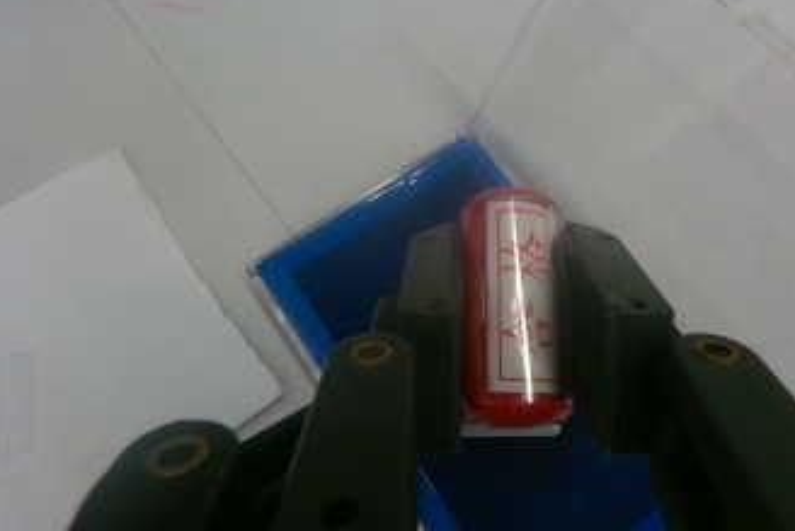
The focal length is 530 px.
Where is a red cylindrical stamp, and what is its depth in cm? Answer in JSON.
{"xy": [512, 391], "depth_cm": 8.7}
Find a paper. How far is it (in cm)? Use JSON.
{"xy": [100, 350], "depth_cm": 16.0}
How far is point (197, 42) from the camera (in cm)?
20.4
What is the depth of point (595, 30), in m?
0.219
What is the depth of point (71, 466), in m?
0.148
